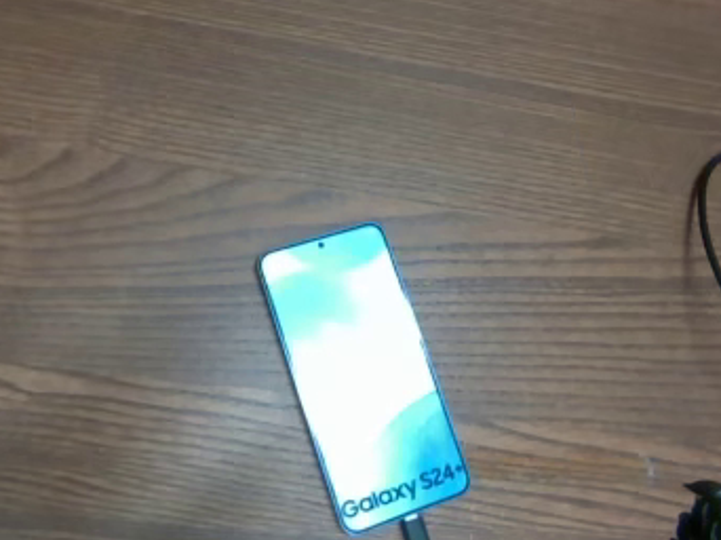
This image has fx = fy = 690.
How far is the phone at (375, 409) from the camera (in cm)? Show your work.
True span ~ 15.7 cm
Endpoints: (318, 236), (409, 512)
Span in the image = sqrt((409 - 318)**2 + (512 - 236)**2) = 291 px
Distance from the camera = focal length * true span / span in the image = 690 * 15.7 / 291 = 37.2 cm
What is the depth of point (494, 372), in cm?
39.4
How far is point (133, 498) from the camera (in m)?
0.349
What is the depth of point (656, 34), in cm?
45.9
